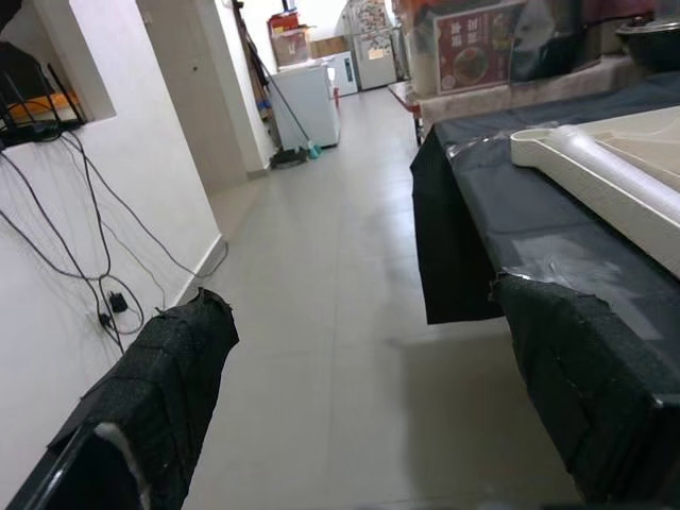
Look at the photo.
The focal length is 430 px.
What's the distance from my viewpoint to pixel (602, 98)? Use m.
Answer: Roughly 0.796 meters
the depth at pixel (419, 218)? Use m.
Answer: Roughly 1.001 meters
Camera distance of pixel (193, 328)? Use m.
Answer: Roughly 0.086 meters
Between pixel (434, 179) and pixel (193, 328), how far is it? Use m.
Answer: Roughly 0.887 meters
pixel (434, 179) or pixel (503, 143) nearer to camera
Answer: Pixel (503, 143)
